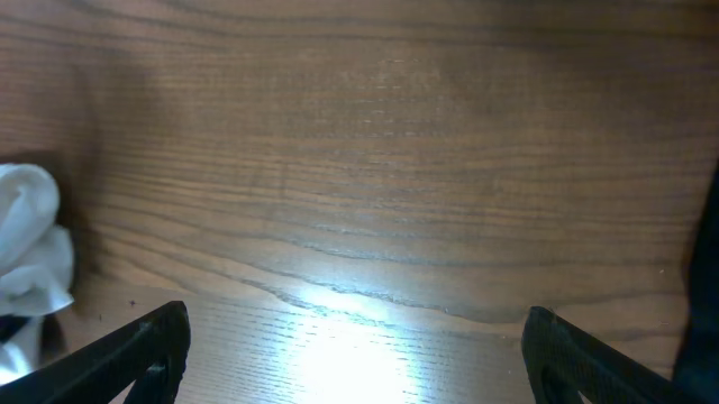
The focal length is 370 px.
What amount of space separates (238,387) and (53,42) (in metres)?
0.327

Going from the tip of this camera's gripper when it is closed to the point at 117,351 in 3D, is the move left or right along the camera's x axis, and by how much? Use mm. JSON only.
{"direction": "left", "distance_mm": 45}

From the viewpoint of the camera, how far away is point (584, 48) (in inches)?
8.43

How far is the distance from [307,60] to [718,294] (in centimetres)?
28.5

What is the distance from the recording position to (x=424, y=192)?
0.796 feet

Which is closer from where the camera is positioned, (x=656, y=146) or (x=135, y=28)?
(x=656, y=146)

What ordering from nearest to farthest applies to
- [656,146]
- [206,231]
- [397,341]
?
[656,146]
[397,341]
[206,231]

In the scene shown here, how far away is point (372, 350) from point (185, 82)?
0.802 ft

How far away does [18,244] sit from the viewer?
27.7 centimetres

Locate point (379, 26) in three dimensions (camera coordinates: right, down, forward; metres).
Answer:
(0.015, -0.116, 0.241)

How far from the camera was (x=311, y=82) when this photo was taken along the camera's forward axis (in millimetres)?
255

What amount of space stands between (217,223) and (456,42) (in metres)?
0.214

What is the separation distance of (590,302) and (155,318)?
24.0 cm

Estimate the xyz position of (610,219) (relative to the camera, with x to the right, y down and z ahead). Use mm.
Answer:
(153, 11, 218)

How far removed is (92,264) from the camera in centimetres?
31.3

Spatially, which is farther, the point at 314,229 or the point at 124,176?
the point at 124,176

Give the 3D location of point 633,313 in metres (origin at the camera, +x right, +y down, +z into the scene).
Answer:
(0.167, 0.069, 0.218)

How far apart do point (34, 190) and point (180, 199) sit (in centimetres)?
11.6

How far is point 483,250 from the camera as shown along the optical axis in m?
0.236

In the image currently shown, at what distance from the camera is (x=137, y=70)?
288 mm

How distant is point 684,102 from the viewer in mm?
204

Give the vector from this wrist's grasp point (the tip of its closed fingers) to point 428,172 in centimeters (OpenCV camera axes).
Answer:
(4.8, -5.3, 14.6)

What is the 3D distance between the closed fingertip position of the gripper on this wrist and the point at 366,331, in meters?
0.175

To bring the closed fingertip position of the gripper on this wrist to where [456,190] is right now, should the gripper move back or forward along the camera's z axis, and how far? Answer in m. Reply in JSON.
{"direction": "forward", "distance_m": 0.143}

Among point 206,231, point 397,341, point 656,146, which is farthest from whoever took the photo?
point 206,231

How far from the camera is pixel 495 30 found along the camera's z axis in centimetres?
22.5
